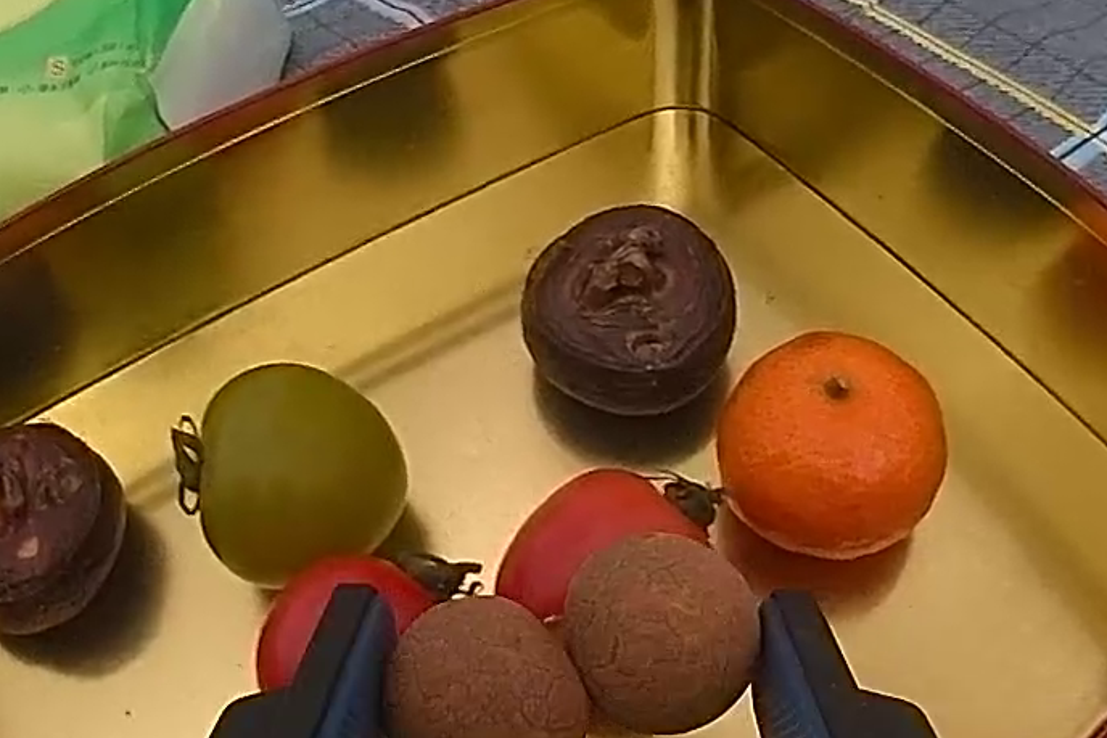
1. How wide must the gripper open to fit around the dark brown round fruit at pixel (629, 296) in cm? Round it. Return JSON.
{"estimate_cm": 4}
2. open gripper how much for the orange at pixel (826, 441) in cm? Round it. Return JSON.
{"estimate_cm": 4}
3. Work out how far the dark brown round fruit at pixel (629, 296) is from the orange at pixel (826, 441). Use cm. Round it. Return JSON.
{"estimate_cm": 5}
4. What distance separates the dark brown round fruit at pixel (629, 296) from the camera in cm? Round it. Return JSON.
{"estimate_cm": 18}
